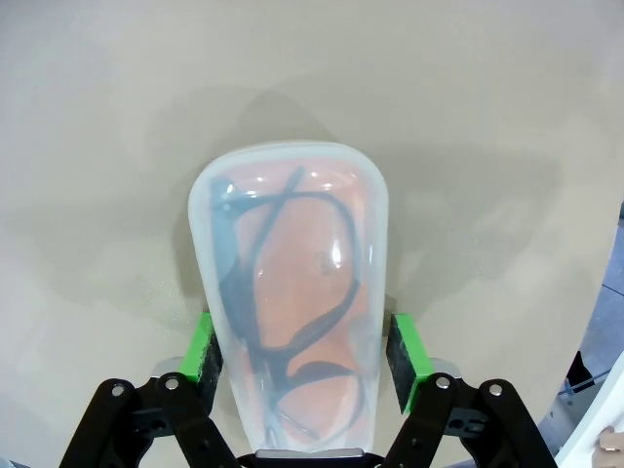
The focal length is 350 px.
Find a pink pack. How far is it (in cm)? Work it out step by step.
Position in the image: (293, 284)
Edges: (207, 297), (382, 297)
Size in the image = 382 − 207 = 175 px
Physical size ≈ 6.3 cm
Distance from the camera = focal length × physical size ÷ size in the image = 350 × 6.3 ÷ 175 = 12.6 cm
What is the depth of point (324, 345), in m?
0.127
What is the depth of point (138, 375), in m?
0.158
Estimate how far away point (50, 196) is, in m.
0.117
